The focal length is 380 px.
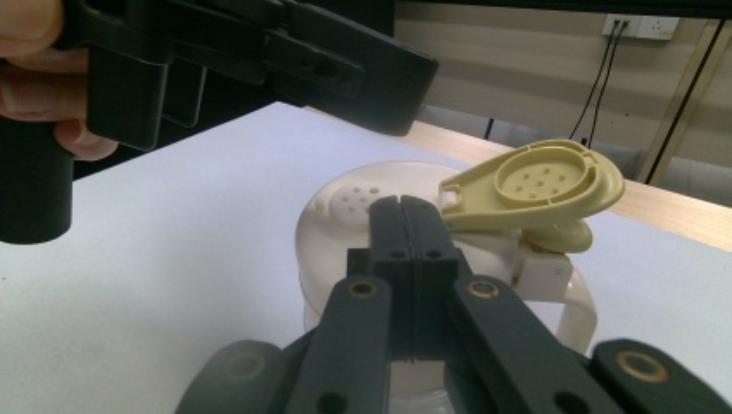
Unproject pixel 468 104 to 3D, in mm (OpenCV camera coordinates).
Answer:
(435, -431, 1580)

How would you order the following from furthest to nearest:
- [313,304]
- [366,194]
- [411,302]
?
[366,194] > [313,304] > [411,302]

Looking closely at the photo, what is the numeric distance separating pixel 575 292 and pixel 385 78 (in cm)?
10.0

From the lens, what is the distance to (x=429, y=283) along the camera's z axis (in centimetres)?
7.7

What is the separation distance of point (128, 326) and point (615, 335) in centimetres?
29.7

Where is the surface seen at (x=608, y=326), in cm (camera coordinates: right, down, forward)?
(14.4, 7.2, 22.1)

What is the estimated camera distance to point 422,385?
0.100 meters

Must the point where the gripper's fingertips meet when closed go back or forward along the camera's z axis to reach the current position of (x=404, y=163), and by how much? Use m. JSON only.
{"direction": "forward", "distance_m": 0.045}

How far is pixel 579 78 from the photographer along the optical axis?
125.9 cm

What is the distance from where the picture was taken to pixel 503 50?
1.382 metres

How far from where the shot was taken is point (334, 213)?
11.5 cm

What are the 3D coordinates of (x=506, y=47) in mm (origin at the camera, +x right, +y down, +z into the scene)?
(517, -583, 1368)

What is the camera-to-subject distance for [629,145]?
126.8cm

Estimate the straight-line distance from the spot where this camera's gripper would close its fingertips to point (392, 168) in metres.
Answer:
0.044

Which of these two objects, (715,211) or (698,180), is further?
(698,180)

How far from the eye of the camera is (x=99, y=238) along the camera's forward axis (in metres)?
0.314

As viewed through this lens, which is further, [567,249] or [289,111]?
[289,111]

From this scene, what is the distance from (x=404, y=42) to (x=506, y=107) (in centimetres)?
52.8

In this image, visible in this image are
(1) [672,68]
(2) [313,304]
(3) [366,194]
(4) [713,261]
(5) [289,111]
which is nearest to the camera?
(2) [313,304]

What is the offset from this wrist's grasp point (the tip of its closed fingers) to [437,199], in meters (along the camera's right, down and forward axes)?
(0.014, -0.009, 0.008)

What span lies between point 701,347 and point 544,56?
1.319m

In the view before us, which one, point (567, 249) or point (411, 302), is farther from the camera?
point (567, 249)

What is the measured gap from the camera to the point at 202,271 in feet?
0.910

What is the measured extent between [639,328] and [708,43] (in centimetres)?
121.7

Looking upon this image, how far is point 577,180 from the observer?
0.106m

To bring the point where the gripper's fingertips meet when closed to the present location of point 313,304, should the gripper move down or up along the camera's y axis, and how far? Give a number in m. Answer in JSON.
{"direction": "down", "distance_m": 0.020}

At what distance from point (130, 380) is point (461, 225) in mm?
210
